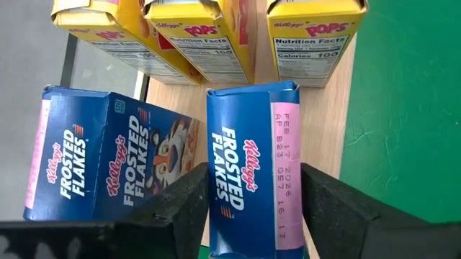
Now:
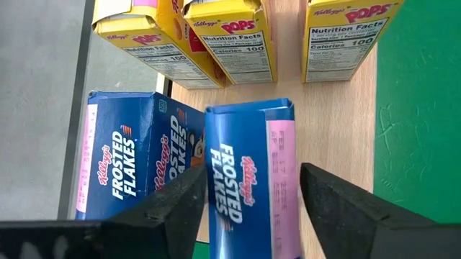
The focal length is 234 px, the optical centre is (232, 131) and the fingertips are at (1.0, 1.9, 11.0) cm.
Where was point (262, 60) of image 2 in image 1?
[233, 63]
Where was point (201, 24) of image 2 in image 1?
[163, 26]
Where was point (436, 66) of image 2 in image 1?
[412, 79]
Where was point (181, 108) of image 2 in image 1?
[143, 107]
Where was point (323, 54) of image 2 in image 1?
[292, 62]
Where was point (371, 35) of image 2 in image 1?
[335, 49]
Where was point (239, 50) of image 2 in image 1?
[207, 52]
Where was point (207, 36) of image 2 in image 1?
[173, 36]
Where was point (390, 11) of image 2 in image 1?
[348, 29]
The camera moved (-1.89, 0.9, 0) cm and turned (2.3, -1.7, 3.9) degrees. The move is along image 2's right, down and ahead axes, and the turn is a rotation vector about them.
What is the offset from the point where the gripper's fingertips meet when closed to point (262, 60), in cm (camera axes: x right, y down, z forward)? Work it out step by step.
Same point in image 1: (233, 63)
Lens distortion: small
Corrected for the turn = (233, 63) rotated by (-2.3, 1.7, -3.9) degrees = (236, 73)
Shift in x = 236 - 262 = -26 px
Pixels from centre = 236 - 232 = 4 px
Depth = (focal length * move right - pixels from centre * move ahead) / shift = (234 * (-1.89) - 4 * 0) / (-26) = (-442.26 - 0) / (-26) = -442.26 / (-26) = 17.0 cm
Right of the camera = (x - centre x) * depth / focal length = (262 - 232) * 17.0 / 234 = 2.2 cm
Down from the camera = (y - centre y) * depth / focal length = (60 - 131) * 17.0 / 234 = -5.2 cm
From the fingertips = (right, down, depth) - fingertips = (2.2, -5.2, 17.0) - (1.0, 1.9, 11.0) = (1.2, -7.1, 6.0) cm
Would the fingertips close on that exact spot? no
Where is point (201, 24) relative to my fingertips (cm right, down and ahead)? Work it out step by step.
Same point in image 1: (163, 26)
Lens distortion: small
Corrected for the turn = (163, 26) rotated by (-2.3, 1.7, -3.9) degrees = (165, 42)
Shift in x = 165 - 201 = -36 px
Pixels from centre = 165 - 232 = -67 px
Depth = (focal length * move right - pixels from centre * move ahead) / shift = (234 * (-1.89) - (-67) * 0) / (-36) = (-442.26 - 0) / (-36) = -442.26 / (-36) = 12.3 cm
Right of the camera = (x - centre x) * depth / focal length = (201 - 232) * 12.3 / 234 = -1.6 cm
Down from the camera = (y - centre y) * depth / focal length = (24 - 131) * 12.3 / 234 = -5.6 cm
From the fingertips = (right, down, depth) - fingertips = (-1.6, -5.6, 12.3) - (1.0, 1.9, 11.0) = (-2.6, -7.5, 1.3) cm
Would the fingertips close on that exact spot? no
